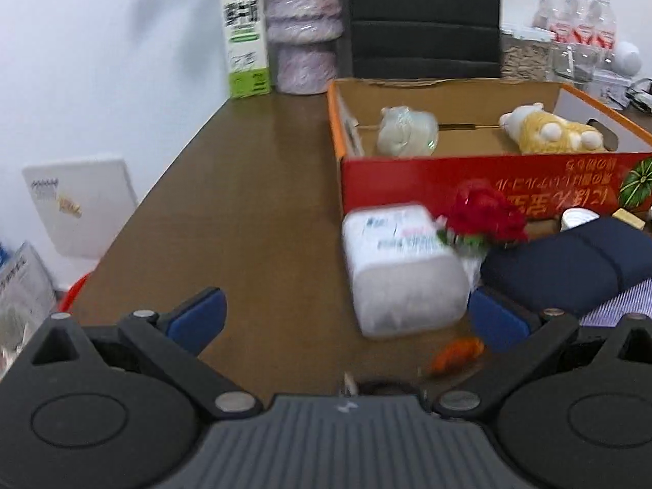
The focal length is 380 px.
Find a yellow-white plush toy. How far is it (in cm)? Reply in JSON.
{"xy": [550, 130], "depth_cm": 35.7}
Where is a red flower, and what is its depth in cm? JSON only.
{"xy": [485, 213], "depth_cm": 21.7}
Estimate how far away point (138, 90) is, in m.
0.75
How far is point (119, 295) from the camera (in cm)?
24.8
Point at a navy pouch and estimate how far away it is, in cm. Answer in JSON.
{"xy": [573, 265], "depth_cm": 19.6}
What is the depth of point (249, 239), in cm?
30.6
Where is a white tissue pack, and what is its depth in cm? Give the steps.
Position in the image: (398, 267)
Edge pixels: (349, 278), (460, 259)
Apparent size = sqrt((460 - 349)^2 + (278 - 259)^2) = 113 px
Physical size ≈ 6.6 cm
Depth = focal length * physical size / apparent size = 380 * 6.6 / 113 = 22.2 cm
